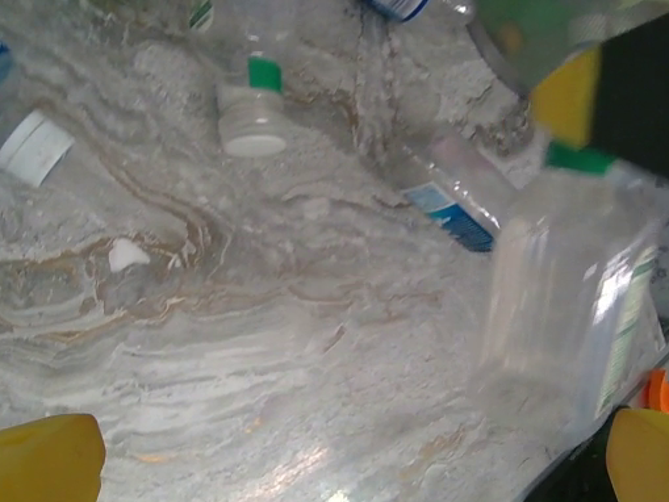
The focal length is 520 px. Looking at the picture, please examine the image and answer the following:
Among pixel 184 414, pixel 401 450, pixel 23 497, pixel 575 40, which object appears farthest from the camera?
pixel 575 40

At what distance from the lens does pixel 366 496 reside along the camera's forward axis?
1.171ft

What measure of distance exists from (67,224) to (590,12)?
421mm

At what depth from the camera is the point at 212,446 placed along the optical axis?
0.992 ft

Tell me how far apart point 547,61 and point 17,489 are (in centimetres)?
52.0

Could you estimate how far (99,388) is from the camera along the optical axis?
0.898ft

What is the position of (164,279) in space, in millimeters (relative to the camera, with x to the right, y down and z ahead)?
(-98, 16, 301)

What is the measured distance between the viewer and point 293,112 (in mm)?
369

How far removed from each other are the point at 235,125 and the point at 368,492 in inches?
10.27

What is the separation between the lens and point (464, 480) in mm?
411

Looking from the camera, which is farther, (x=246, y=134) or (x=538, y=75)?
(x=538, y=75)

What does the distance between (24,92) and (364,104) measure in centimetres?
23.4

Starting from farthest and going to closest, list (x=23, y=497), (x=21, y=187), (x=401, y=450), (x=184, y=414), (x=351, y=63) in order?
(x=351, y=63)
(x=401, y=450)
(x=184, y=414)
(x=21, y=187)
(x=23, y=497)

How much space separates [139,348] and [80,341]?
31mm

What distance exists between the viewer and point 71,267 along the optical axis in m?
0.274

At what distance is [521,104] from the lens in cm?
53.2

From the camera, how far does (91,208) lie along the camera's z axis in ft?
0.932

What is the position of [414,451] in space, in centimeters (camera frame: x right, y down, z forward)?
(6.0, 15.1, 38.6)

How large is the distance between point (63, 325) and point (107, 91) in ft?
0.440

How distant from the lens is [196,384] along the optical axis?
0.993 ft

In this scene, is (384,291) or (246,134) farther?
(384,291)

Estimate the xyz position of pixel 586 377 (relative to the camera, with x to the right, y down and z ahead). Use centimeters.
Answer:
(10.2, 5.1, 20.6)

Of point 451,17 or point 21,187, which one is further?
point 451,17
